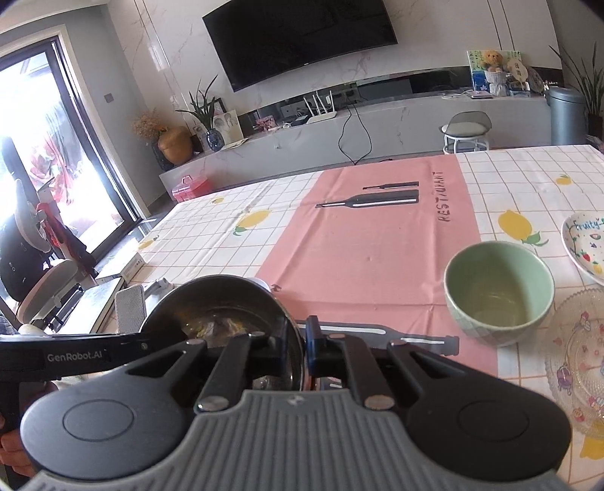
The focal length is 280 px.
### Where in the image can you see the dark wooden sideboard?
This image doesn't seem to have a dark wooden sideboard in it.

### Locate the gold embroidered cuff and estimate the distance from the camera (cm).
I can't answer that: there isn't a gold embroidered cuff in the photo.

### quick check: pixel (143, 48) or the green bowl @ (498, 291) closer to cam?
The green bowl @ (498, 291)

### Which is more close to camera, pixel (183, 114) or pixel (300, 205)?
Pixel (300, 205)

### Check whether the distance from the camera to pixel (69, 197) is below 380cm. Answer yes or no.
Yes

